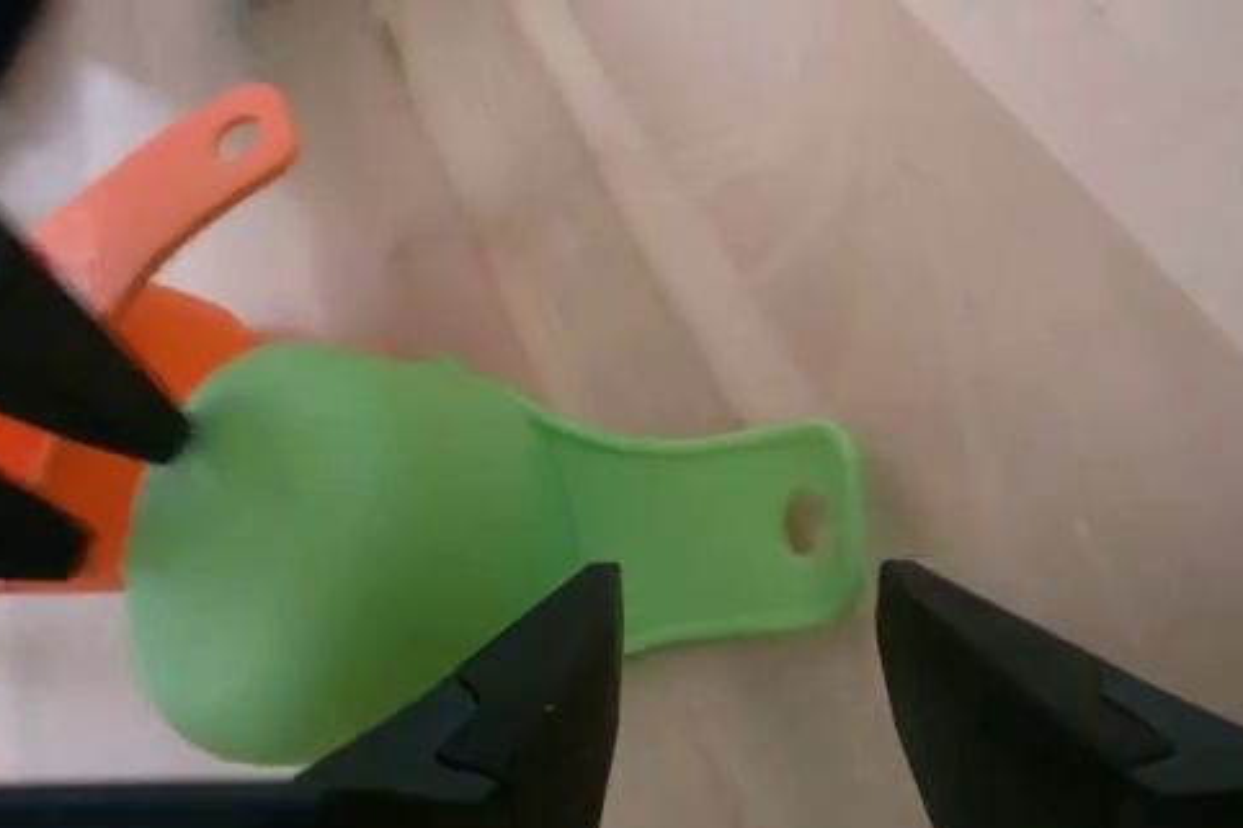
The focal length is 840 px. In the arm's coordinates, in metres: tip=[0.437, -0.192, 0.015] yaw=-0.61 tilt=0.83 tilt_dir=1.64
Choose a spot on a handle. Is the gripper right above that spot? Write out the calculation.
Handle: pixel (723, 514)
Spot straight below the gripper: (828, 613)
Error right in the image ≈ -0.018 m
Error up in the image ≈ 0.017 m
Image right, in the arm's axes = (cos(yaw), sin(yaw)) = (cos(-0.61), sin(-0.61)) = (0.820, -0.573)
Image up, in the arm's axes = (-sin(yaw), cos(yaw)) = (0.573, 0.820)
Move = error right × image right + error up × image up = -0.018 × (0.820, -0.573) + 0.017 × (0.573, 0.820) = (-0.005, 0.024) m
New position = tip + move = (0.437, -0.192) + (-0.005, 0.024) = (0.432, -0.168) m
Distance to move = √((-0.005)² + 0.024²) = 0.025 m
Lined up (within 0.02 m)? 0.025 ≥ 0.02, so no
